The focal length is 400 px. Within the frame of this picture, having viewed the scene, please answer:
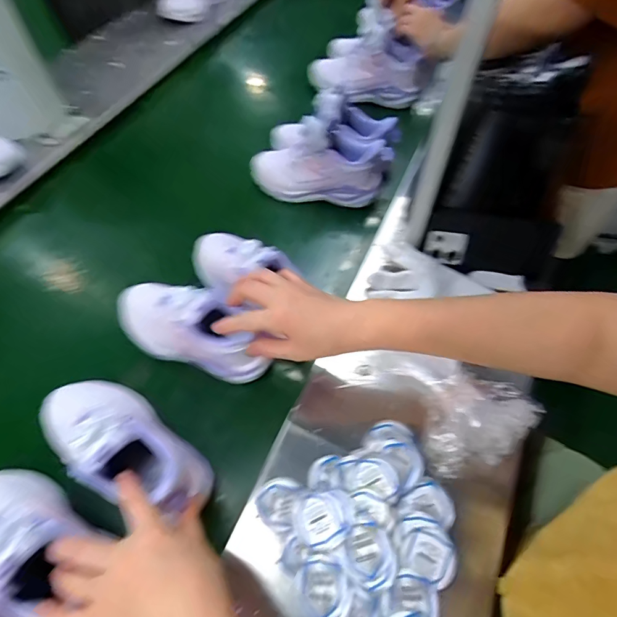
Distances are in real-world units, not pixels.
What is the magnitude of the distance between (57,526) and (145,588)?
0.105 m

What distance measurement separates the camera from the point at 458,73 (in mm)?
392

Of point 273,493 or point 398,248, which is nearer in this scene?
point 273,493

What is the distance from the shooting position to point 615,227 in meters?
1.282

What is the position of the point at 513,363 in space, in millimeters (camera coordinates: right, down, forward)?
(187, 50, 361)

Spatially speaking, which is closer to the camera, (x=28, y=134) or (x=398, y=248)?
(x=398, y=248)

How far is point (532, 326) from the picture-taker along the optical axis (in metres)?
0.337

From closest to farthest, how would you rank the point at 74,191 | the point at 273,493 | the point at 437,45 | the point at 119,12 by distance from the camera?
the point at 273,493, the point at 74,191, the point at 437,45, the point at 119,12

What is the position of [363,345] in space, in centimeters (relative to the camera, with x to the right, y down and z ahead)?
(5.1, 3.4, 36.7)

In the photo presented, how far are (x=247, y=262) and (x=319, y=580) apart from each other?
0.330m

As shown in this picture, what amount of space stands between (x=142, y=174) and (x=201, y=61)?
50.6cm

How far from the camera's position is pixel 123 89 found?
79.9 cm

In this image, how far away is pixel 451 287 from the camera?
50.6cm

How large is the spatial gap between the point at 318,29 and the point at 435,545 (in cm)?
113.8

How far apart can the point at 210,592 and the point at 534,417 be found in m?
0.345

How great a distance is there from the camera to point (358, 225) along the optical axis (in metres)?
0.663

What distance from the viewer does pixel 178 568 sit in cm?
29.3

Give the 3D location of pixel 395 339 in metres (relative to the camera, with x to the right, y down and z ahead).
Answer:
(0.080, 0.028, 0.363)

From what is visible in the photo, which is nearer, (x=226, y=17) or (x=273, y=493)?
(x=273, y=493)

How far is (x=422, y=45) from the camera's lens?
0.772 metres

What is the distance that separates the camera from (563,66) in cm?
42.9

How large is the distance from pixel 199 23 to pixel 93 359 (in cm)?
81.2

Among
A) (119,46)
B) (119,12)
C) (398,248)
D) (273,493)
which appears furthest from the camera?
(119,12)
